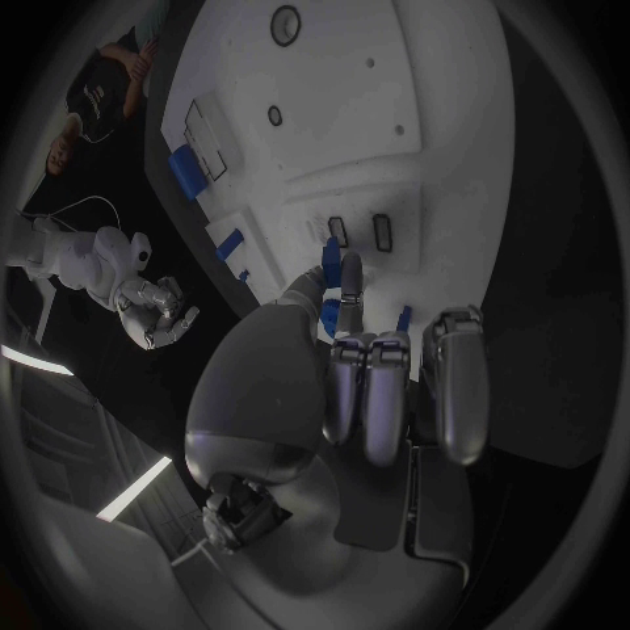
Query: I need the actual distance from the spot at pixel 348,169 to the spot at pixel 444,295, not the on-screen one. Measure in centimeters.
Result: About 10.4 cm.
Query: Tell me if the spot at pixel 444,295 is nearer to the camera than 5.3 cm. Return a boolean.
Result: False
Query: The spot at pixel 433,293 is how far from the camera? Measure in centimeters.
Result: Roughly 12.3 cm from the viewpoint.
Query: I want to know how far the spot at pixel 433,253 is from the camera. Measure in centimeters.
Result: It's roughly 10.4 cm from the lens.
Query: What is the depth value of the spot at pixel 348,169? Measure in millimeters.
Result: The camera is 102 mm from the spot at pixel 348,169.
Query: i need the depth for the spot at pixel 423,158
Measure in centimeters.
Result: Looks like 7.2 cm.
